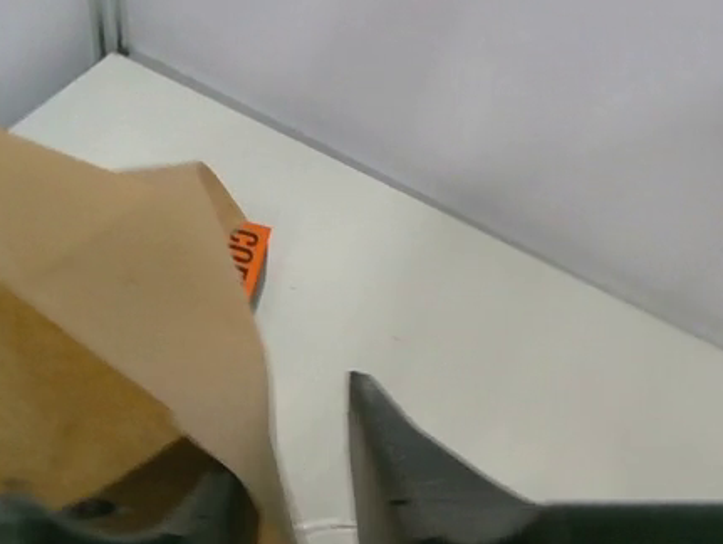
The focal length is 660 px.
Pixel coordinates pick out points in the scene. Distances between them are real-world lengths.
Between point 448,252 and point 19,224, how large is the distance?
594 mm

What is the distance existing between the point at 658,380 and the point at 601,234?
0.497 feet

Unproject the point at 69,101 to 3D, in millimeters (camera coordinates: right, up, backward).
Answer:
(-315, 183, -694)

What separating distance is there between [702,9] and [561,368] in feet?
1.02

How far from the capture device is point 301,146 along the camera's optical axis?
0.73m

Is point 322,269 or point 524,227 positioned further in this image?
point 524,227

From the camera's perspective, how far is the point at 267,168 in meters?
0.70

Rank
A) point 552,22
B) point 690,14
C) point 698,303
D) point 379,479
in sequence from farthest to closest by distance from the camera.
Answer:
point 698,303
point 552,22
point 690,14
point 379,479

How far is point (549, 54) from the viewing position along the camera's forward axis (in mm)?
583

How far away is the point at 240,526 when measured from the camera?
0.336 feet

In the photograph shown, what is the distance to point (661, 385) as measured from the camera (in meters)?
0.64

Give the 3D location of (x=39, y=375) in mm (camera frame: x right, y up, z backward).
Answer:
(-61, -20, -119)

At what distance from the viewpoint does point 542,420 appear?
58.0 centimetres

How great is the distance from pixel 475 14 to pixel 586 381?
1.126ft

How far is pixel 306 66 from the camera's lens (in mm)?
698

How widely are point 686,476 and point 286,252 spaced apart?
409mm

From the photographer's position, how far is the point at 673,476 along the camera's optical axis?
1.889ft

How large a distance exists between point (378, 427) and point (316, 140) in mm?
671

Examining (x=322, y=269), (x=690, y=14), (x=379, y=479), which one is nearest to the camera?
(x=379, y=479)

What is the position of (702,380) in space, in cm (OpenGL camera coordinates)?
(32.9, -10.6, -65.2)

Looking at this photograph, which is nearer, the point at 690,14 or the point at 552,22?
the point at 690,14

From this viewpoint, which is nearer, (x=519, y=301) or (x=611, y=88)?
(x=611, y=88)

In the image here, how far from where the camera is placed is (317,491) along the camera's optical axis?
1.613 ft
